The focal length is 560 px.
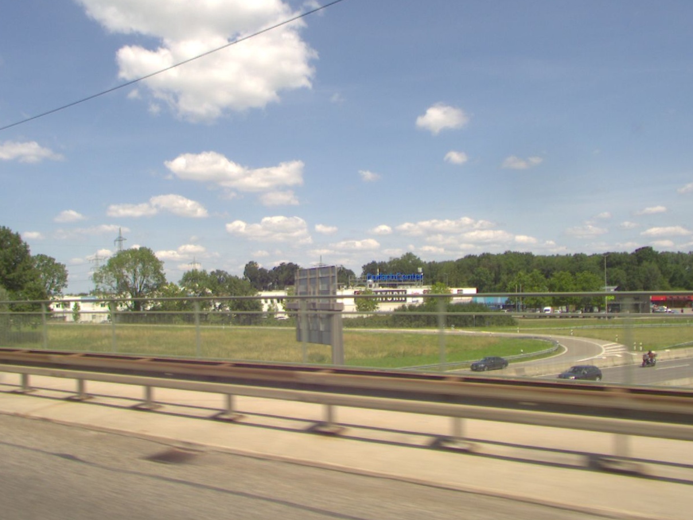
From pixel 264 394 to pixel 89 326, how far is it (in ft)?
26.7

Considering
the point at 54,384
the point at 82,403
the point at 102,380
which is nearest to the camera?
the point at 102,380

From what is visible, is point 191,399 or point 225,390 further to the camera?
point 191,399

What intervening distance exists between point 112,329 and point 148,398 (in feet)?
18.0

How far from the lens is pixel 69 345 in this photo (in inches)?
494

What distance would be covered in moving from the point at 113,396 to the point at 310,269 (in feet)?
85.1

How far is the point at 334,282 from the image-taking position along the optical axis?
1240 inches

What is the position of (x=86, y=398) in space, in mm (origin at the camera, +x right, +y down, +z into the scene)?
(-3733, 1897, 7581)

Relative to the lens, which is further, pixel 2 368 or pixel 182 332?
pixel 182 332

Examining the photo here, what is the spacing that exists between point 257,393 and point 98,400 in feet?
10.3

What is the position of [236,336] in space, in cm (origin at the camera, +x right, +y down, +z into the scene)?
(-210, 138, 1035)

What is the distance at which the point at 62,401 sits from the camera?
24.4ft

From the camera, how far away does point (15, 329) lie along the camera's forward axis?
43.7ft

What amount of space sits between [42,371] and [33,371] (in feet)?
0.72

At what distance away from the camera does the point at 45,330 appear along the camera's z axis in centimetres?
1284

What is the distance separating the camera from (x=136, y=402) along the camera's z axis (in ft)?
24.4

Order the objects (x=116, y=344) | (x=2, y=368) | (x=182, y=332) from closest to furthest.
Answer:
(x=2, y=368) → (x=182, y=332) → (x=116, y=344)

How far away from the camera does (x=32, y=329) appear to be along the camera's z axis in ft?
43.2

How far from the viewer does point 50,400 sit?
24.7 ft

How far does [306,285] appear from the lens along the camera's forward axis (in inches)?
1265

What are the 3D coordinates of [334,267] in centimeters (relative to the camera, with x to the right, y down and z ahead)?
(-83, 41, 3144)

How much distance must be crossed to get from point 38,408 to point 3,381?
2869 mm

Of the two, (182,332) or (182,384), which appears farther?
(182,332)
